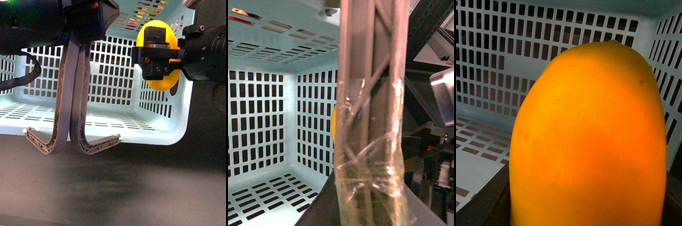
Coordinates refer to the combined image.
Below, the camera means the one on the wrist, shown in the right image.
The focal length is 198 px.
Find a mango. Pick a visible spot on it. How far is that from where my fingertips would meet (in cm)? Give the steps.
Where the fingertips would meet: at (572, 155), depth ≈ 10.0 cm
Mango: at (589, 139), depth ≈ 6.1 cm
Forward = object depth − fingertip depth = 6.1 − 10.0 = -3.9 cm
Right of the fingertips ≈ 0.2 cm
Down from the fingertips ≈ -1.4 cm
Total distance = √(forward² + right² + down²) = √((-3.9)² + 0.2² + (-1.4)²) = 4.1 cm
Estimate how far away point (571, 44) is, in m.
0.281
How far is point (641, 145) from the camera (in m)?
0.061
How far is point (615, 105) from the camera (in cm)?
6.2
